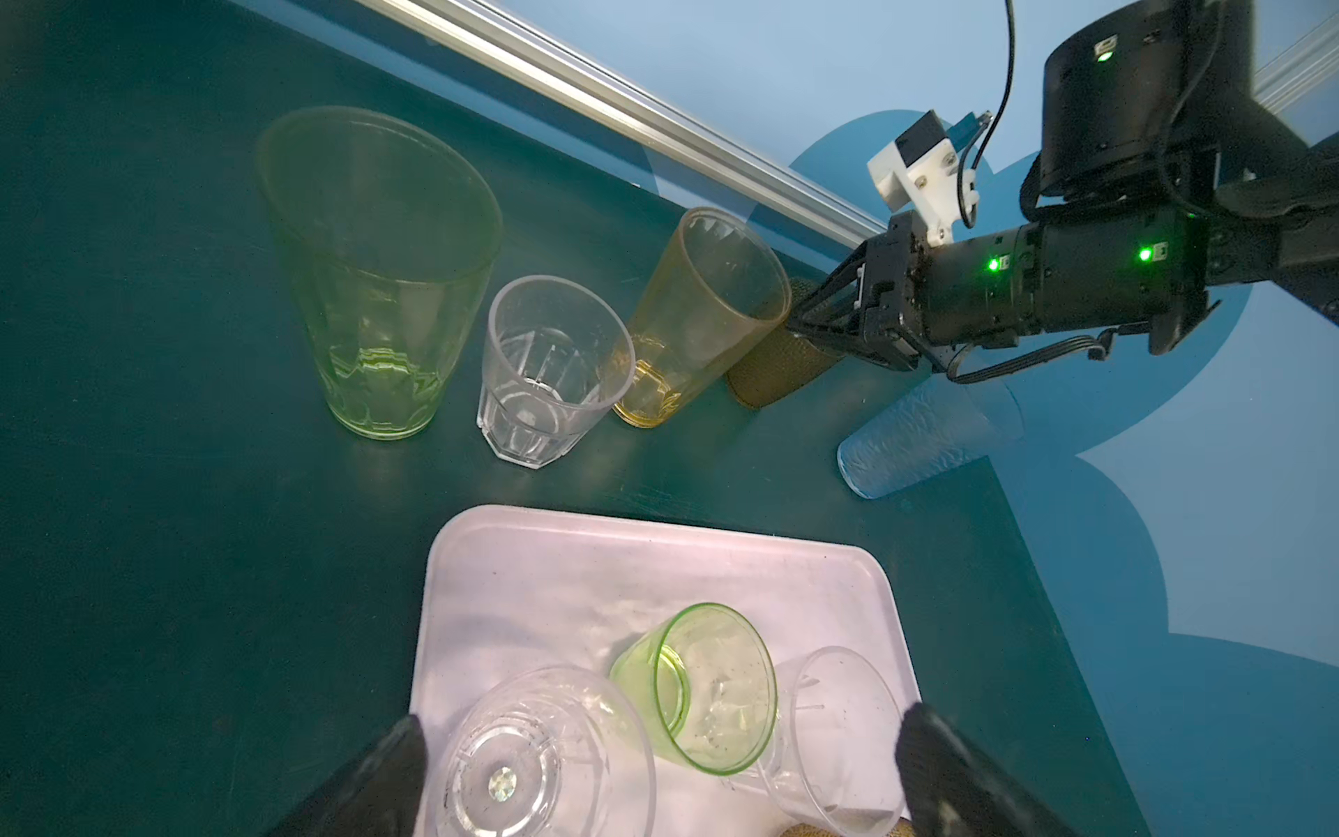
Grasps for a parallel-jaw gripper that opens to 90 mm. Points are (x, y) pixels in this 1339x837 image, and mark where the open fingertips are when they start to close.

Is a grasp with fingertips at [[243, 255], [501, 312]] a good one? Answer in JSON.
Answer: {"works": true}

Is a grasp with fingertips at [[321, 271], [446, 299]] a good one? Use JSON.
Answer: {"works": false, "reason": "too_narrow"}

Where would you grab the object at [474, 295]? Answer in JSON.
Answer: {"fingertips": [[249, 220], [502, 277]]}

